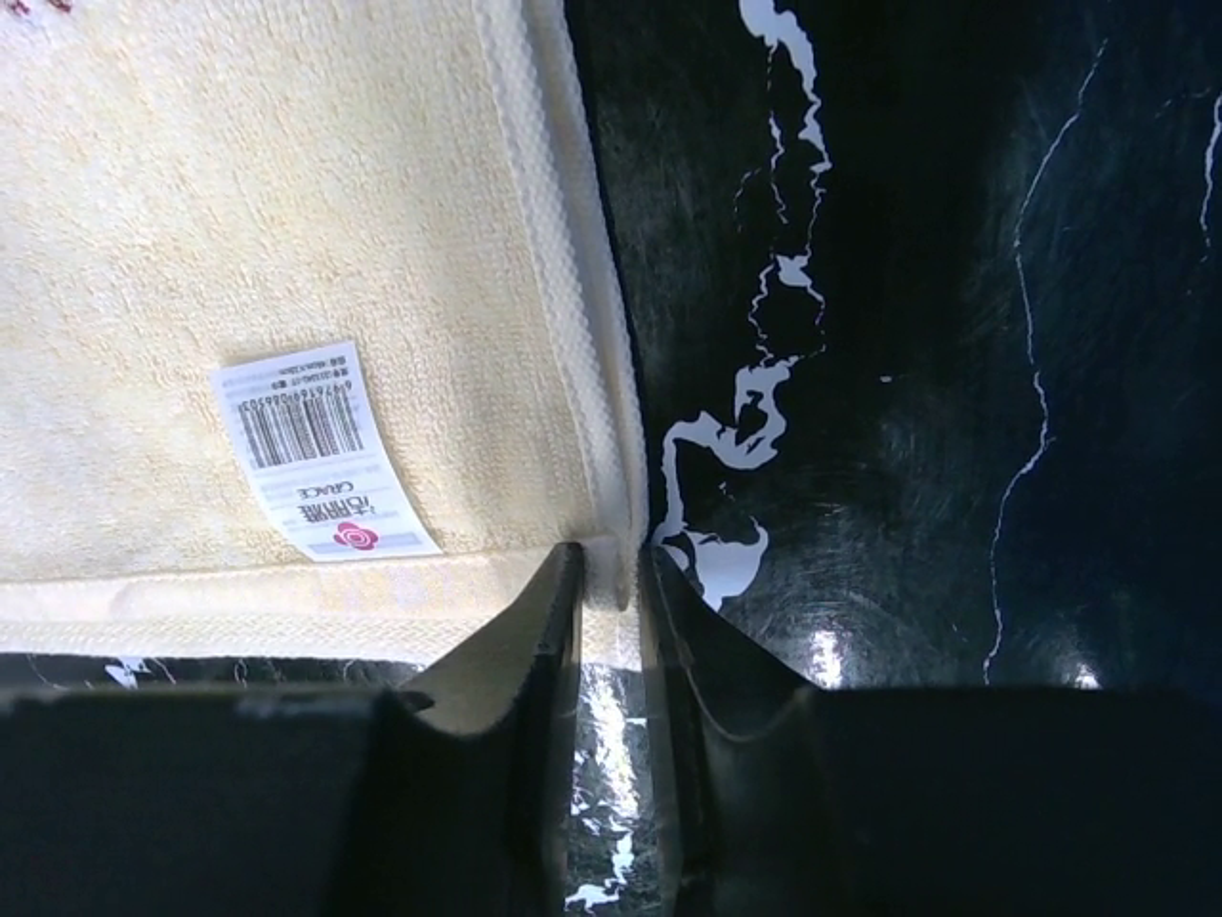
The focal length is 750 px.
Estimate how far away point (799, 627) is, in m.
0.154
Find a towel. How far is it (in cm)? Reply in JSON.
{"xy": [243, 180], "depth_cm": 11.6}
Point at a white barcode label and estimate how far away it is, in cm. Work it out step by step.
Location: (298, 419)
Endpoints: (278, 358), (360, 557)
Span in pixels = sqrt((360 - 278)^2 + (557 - 358)^2) = 215 px
Actual span ≈ 4.2 cm
Depth = focal length * actual span / span in pixels = 750 * 4.2 / 215 = 14.7 cm
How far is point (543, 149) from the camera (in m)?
0.108
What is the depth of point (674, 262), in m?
0.123
